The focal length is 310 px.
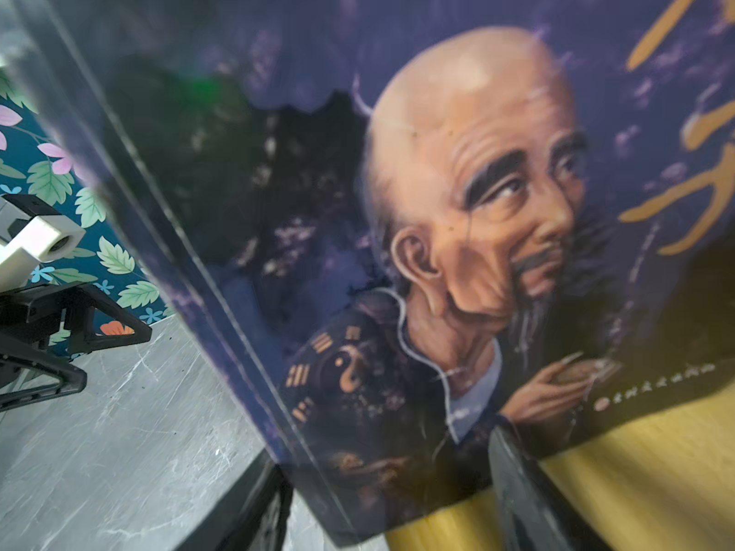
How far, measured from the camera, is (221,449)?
378 millimetres

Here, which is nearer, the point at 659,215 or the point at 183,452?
the point at 659,215

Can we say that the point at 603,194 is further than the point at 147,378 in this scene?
No

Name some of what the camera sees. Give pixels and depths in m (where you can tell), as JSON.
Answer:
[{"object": "small white-framed two-tier shelf", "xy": [669, 476]}, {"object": "cover", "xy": [454, 215], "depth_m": 0.058}]

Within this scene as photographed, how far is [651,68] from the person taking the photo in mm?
48

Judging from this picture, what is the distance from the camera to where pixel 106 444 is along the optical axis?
424 mm

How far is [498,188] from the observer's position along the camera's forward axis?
0.056 m

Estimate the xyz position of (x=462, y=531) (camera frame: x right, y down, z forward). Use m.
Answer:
(0.019, 0.048, 0.062)

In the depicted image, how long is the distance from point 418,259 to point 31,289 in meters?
0.401

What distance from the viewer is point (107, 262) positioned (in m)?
0.600

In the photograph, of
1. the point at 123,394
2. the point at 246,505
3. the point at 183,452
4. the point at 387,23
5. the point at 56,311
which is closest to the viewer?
the point at 387,23

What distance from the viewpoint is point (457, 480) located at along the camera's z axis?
0.238 ft

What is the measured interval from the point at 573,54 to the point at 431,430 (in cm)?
7.8

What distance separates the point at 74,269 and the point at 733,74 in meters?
0.784

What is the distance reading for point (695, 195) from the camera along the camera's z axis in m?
0.060

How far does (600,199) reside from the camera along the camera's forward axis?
0.060 metres

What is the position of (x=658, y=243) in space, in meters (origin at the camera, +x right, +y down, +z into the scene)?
(0.065, -0.007, 0.065)

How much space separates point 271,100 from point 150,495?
45.5cm
